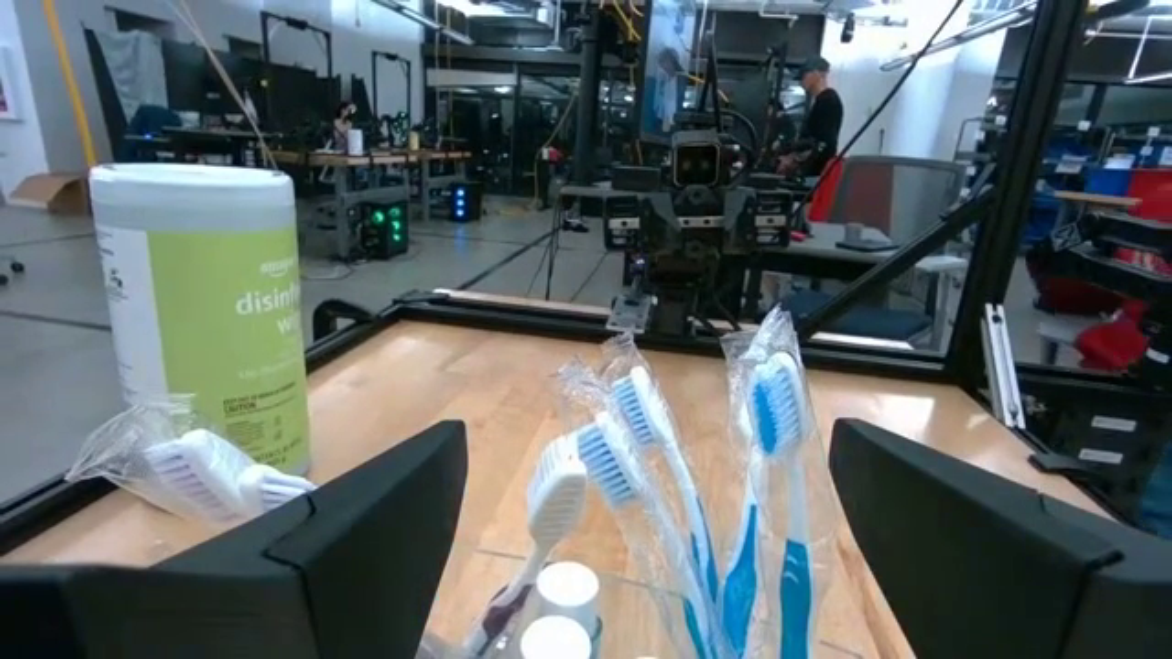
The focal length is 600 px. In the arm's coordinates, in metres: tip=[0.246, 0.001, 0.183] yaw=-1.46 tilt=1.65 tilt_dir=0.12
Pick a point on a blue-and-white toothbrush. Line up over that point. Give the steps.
Blue-and-white toothbrush: pixel (775, 421)
Going straight down, the gripper lands: below the picture
Offset right in the picture ≈ 0.043 m
Offset up in the picture ≈ 0.055 m
Picture right, in the arm's axes = (cos(yaw), sin(yaw)) = (cos(-1.46), sin(-1.46)) = (0.111, -0.994)
Picture up, in the arm's axes = (-sin(yaw), cos(yaw)) = (0.994, 0.111)
Move = offset right × picture right + offset up × picture up = 0.043 × (0.111, -0.994) + 0.055 × (0.994, 0.111) = (0.059, -0.037) m
Target = tip + move = (0.246, 0.001) + (0.059, -0.037) = (0.305, -0.036) m
Distance to move = √(0.059² + (-0.037)²) = 0.070 m
Already lined up (within 0.02 m)? 0.070 ≥ 0.02, so no
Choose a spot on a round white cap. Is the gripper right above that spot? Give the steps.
Round white cap: pixel (568, 579)
Going straight down, the gripper lands: below the picture
Offset right in the picture ≈ -0.012 m
Offset up in the picture ≈ 0.081 m
Picture right, in the arm's axes = (cos(yaw), sin(yaw)) = (cos(-1.46), sin(-1.46)) = (0.111, -0.994)
Picture up, in the arm's axes = (-sin(yaw), cos(yaw)) = (0.994, 0.111)
Move = offset right × picture right + offset up × picture up = -0.012 × (0.111, -0.994) + 0.081 × (0.994, 0.111) = (0.079, 0.021) m
Target = tip + move = (0.246, 0.001) + (0.079, 0.021) = (0.325, 0.022) m
Distance to move = √(0.079² + 0.021²) = 0.082 m
Lined up (within 0.02 m)? 0.082 ≥ 0.02, so no
